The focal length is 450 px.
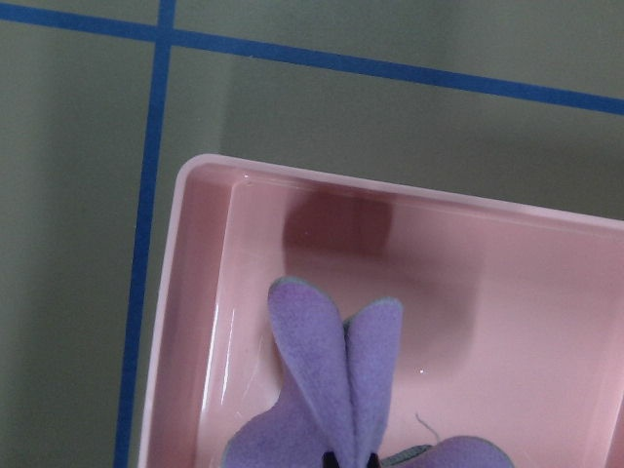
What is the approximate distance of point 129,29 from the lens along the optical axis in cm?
28.4

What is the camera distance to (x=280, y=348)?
0.520 feet

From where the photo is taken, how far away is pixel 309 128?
0.29 metres

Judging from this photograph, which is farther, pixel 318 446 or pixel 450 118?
pixel 450 118

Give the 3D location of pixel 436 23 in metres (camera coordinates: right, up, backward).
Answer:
(0.079, 0.134, -0.289)

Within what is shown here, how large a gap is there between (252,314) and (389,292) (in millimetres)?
93

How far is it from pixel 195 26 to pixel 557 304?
30.2cm

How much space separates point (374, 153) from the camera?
11.73 inches

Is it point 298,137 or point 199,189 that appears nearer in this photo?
point 199,189

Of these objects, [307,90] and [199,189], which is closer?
[199,189]

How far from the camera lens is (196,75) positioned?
288 millimetres

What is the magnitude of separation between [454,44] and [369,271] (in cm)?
15.8

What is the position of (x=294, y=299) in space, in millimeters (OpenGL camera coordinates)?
(-7, -24, -161)

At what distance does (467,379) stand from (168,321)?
0.21 metres

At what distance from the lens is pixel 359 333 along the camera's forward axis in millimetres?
160

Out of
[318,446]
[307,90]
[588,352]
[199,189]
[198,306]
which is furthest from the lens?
[588,352]

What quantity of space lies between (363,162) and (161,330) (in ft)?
0.54

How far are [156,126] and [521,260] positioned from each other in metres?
0.26

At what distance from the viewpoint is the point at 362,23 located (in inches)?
11.32

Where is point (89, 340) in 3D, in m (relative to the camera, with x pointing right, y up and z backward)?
(-0.153, -0.074, -0.308)

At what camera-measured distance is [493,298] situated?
308 mm

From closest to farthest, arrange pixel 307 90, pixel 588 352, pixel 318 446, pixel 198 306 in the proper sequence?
1. pixel 318 446
2. pixel 198 306
3. pixel 307 90
4. pixel 588 352

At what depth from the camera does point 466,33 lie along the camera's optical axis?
29.0 centimetres
